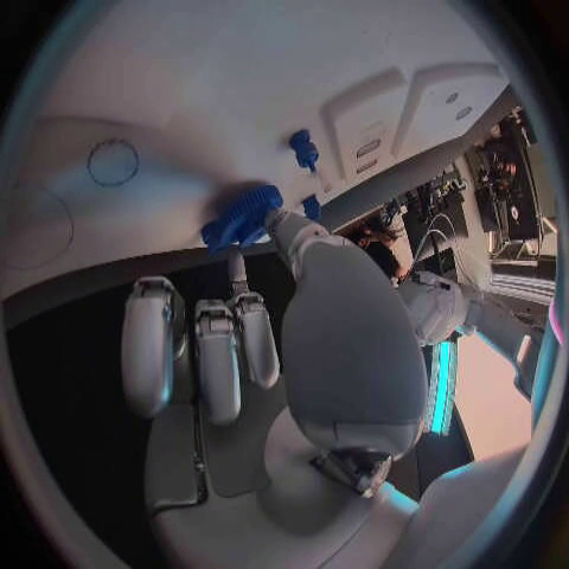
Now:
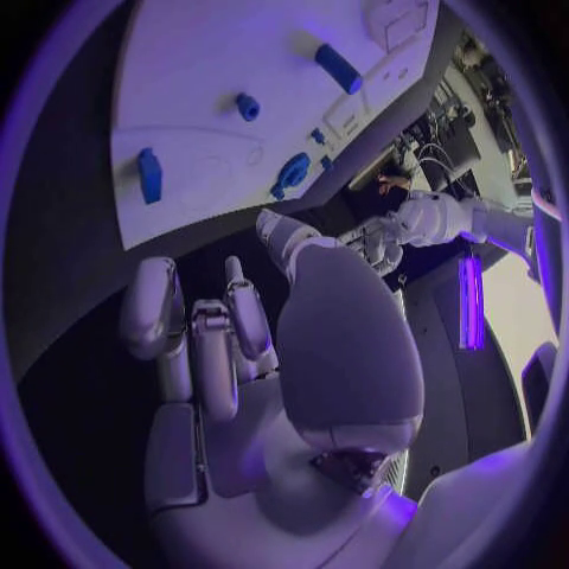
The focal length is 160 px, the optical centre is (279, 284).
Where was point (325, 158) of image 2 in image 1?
[311, 198]
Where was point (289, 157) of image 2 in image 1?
[236, 179]
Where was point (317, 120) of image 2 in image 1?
[310, 110]
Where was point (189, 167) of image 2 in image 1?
out of view
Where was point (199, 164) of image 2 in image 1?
out of view
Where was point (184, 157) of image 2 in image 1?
out of view
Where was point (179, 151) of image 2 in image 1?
out of view
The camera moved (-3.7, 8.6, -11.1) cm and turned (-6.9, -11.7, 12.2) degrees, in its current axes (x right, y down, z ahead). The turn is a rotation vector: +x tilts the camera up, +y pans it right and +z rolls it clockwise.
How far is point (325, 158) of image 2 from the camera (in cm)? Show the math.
In image 1: (311, 198)
Lens distortion: too large to triangulate
Depth ≈ 27.3 cm
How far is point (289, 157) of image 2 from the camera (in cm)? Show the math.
In image 1: (236, 179)
Lens distortion: too large to triangulate
Depth ≈ 20.8 cm
